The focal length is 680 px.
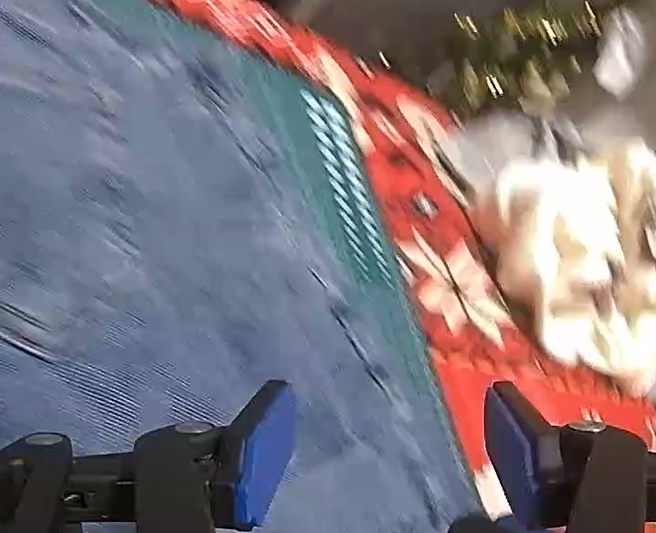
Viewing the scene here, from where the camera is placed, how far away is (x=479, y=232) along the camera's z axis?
542 millimetres

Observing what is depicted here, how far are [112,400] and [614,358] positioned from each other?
448mm

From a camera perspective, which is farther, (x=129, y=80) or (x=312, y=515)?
(x=129, y=80)

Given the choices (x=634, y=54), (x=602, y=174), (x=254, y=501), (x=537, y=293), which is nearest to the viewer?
(x=254, y=501)

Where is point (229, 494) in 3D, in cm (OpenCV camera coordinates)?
(-1.5, 3.4, 9.8)

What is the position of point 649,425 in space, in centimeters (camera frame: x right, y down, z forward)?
(28.3, 14.5, 54.9)

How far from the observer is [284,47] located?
531 mm

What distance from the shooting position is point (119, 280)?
0.258 metres

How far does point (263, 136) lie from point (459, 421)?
197 mm

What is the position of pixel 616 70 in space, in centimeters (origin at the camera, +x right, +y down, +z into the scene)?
(67.4, -46.1, 146.0)

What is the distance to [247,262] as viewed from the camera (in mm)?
314

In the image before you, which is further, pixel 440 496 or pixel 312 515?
pixel 440 496

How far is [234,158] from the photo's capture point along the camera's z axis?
0.358 metres

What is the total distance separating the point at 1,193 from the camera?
242 mm

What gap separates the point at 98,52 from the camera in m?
0.325

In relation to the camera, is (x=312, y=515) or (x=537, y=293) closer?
(x=312, y=515)

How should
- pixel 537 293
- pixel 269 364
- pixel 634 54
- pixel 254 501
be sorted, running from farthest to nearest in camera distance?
1. pixel 634 54
2. pixel 537 293
3. pixel 269 364
4. pixel 254 501

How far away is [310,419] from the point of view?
0.285m

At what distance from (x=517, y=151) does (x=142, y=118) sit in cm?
37.5

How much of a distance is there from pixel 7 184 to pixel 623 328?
505 millimetres

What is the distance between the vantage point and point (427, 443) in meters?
0.327

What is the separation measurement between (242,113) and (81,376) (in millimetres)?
212

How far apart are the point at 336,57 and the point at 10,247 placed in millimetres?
417
